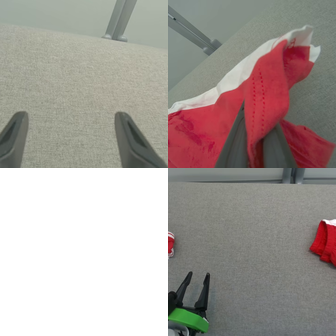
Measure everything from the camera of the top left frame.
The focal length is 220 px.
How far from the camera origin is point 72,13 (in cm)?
66.0

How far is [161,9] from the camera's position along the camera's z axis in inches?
29.15

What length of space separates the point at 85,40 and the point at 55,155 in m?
0.22

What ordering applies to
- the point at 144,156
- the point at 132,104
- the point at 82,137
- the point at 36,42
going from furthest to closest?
the point at 36,42 → the point at 132,104 → the point at 82,137 → the point at 144,156

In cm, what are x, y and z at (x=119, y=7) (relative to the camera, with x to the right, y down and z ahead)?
(10.3, -22.5, 68.0)

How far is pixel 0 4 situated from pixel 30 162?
543mm

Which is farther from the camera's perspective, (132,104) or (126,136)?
(132,104)

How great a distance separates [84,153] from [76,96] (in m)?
0.07

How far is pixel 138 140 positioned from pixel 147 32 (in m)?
0.74

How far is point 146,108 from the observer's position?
0.841 feet

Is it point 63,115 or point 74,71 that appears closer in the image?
point 63,115

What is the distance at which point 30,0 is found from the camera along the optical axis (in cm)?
60.9

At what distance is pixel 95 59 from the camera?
0.32 m

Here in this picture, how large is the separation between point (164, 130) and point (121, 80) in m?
0.08

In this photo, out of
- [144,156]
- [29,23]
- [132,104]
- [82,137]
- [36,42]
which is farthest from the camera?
[29,23]

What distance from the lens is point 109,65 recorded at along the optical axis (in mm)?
313

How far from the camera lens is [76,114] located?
21.7 cm

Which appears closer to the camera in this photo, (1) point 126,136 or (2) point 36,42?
(1) point 126,136

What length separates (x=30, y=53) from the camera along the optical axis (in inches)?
11.28

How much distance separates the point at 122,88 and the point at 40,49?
0.12 m

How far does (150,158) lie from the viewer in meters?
0.08

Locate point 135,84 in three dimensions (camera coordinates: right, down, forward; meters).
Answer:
(0.066, 0.001, 0.290)

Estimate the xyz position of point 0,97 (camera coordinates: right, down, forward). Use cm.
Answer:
(-8.1, 1.3, 20.7)
